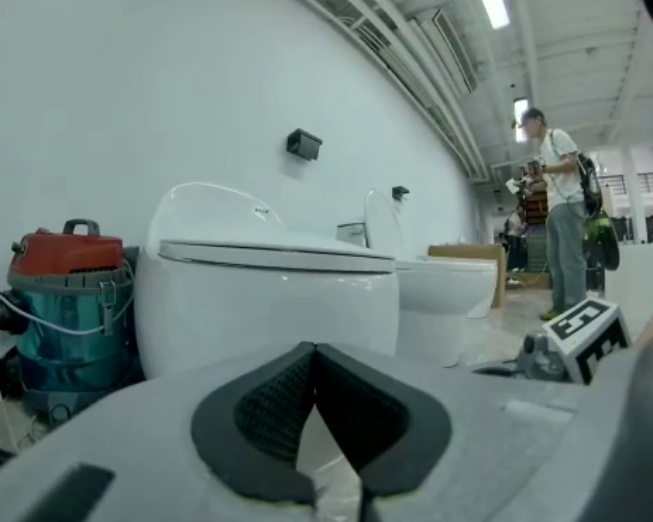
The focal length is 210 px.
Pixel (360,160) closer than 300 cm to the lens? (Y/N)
Y.

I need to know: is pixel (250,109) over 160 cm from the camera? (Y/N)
N.

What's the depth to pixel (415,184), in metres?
2.211 m.

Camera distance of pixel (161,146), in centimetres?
65.3 cm.

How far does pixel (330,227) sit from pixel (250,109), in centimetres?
82.2 cm.

